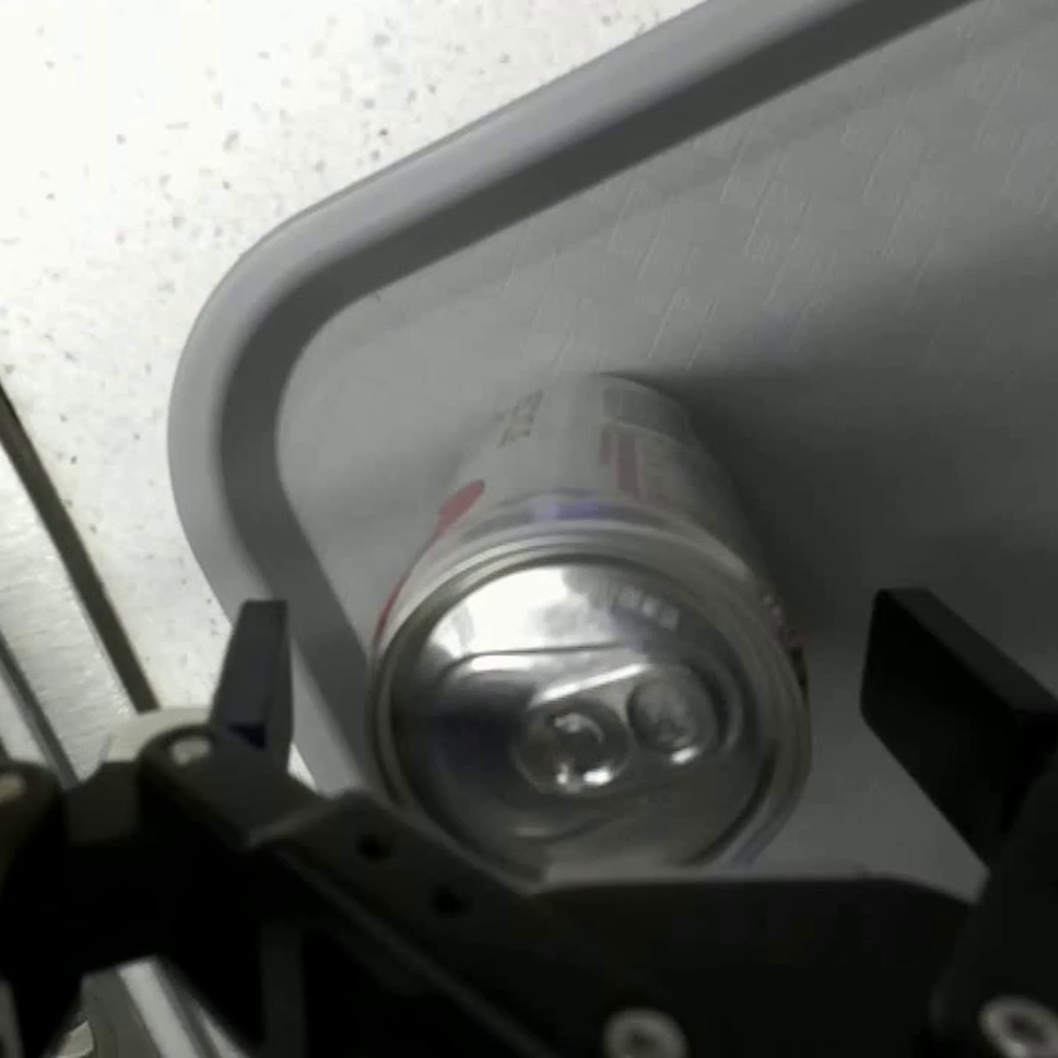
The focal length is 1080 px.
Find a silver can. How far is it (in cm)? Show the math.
Position in the image: (592, 732)
Opposite edges: (375, 637), (782, 612)
Apparent span = √((782 − 375)² + (637 − 612)²) = 408 px
True span ≈ 4.9 cm
Distance from the camera = focal length × true span / apparent span = 1080 × 4.9 / 408 = 13.0 cm
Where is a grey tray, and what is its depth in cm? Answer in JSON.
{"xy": [945, 276], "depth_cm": 20.4}
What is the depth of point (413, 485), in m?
0.23
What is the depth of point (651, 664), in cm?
12.7
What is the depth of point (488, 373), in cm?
22.4
